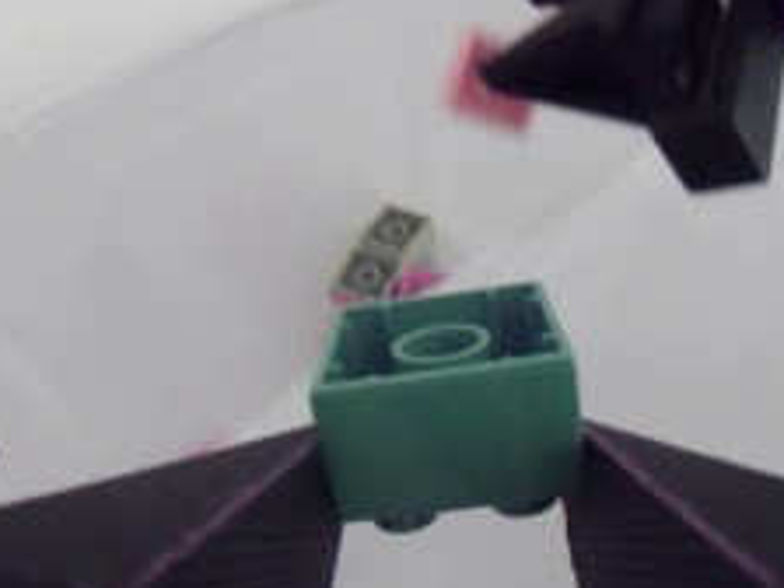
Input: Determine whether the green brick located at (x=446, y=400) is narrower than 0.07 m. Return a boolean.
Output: true
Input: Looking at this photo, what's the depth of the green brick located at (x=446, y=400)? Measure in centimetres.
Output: 9.3 cm
